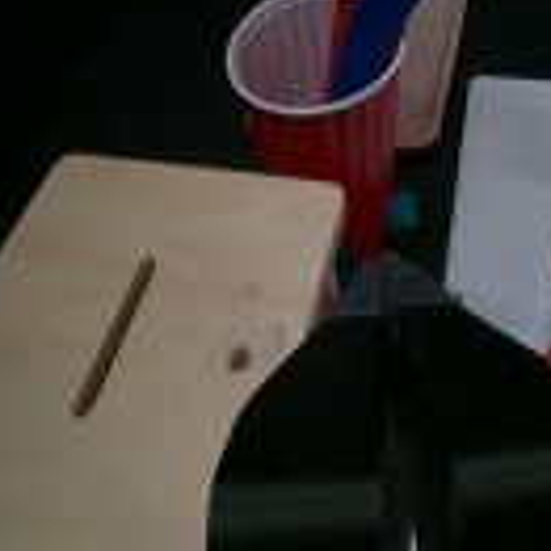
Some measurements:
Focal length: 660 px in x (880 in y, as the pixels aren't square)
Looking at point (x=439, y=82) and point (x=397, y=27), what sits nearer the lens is point (x=397, y=27).
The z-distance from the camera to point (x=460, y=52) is 0.511 meters.
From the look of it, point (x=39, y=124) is 0.576 meters from the camera.
